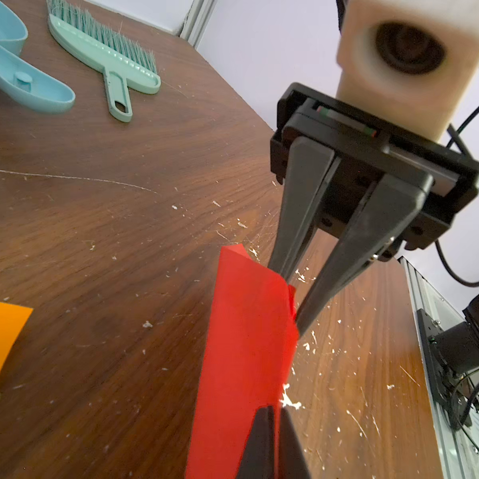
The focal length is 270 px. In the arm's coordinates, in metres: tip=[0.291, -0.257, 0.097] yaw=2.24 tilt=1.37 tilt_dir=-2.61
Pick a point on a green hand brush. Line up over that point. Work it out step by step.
Green hand brush: pixel (112, 54)
Going straight down, the gripper lands at: (181, 469)
Gap right in the image ~ -0.193 m
Gap up in the image ~ 0.360 m
Image right, in the arm's axes = (cos(yaw), sin(yaw)) = (cos(2.24), sin(2.24)) = (-0.620, 0.784)
Image up, in the arm's axes = (-sin(yaw), cos(yaw)) = (-0.784, -0.620)
Move = gap right * image right + gap up * image up = -0.193 * (-0.620, 0.784) + 0.360 * (-0.784, -0.620) = (-0.163, -0.375) m
New position = tip + move = (0.291, -0.257) + (-0.163, -0.375) = (0.128, -0.632) m
Distance to move = sqrt((-0.163)**2 + (-0.375)**2) = 0.409 m
Lined up before the move (within 0.02 m)? 0.409 >= 0.02, so no
